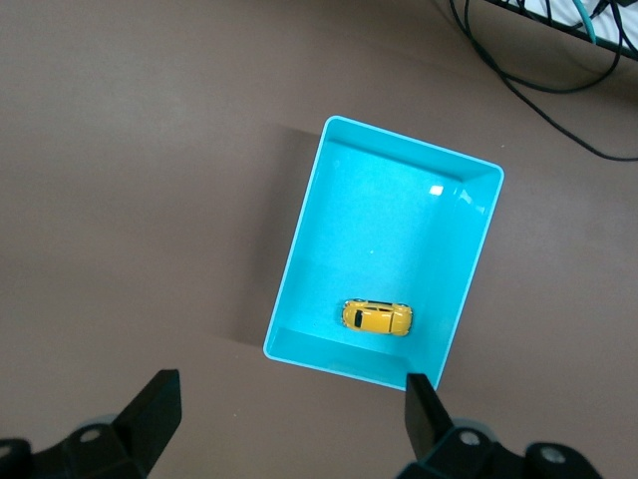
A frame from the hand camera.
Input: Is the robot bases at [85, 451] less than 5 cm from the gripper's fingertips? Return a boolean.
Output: false
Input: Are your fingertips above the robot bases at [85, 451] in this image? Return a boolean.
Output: true
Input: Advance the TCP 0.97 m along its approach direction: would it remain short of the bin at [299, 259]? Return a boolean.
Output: false
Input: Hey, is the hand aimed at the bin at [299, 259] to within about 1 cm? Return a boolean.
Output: false
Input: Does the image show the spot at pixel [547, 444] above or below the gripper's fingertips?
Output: below
